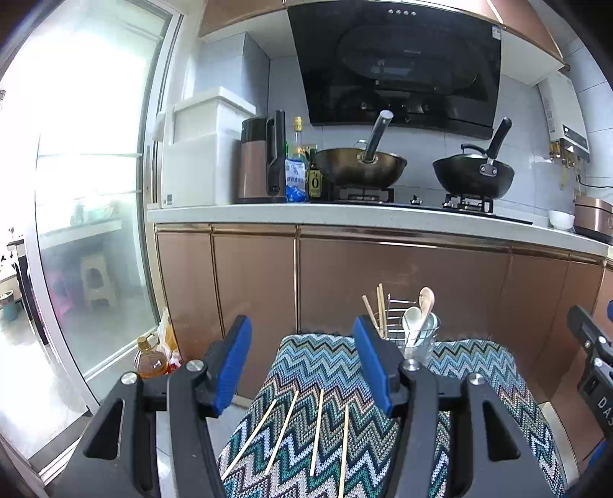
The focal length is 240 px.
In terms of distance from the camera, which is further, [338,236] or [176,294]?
[176,294]

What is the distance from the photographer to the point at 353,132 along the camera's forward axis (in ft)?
3.206

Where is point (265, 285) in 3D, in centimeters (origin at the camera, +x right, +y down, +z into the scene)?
(-10.2, 7.4, 62.8)

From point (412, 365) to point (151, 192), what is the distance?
1.057 metres

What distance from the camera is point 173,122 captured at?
23.64 inches

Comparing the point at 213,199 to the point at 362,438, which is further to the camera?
the point at 213,199

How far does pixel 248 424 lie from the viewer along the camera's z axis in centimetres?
31.9

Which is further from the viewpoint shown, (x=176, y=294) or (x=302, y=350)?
(x=176, y=294)

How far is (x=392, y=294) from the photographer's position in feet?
1.771

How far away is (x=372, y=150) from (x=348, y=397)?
58.7 centimetres

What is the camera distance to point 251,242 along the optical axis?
0.608 m

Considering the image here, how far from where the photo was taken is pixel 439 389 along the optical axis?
0.215 feet

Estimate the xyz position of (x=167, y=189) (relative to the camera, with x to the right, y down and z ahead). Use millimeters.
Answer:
(-443, -221, 650)

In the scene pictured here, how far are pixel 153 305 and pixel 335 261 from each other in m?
0.901

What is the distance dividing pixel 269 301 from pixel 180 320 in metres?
0.408

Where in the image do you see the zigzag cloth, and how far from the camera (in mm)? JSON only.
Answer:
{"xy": [330, 368], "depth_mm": 475}

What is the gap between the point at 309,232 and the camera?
0.557 meters

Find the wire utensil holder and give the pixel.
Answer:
[421, 338]

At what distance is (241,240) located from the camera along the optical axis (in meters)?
0.615
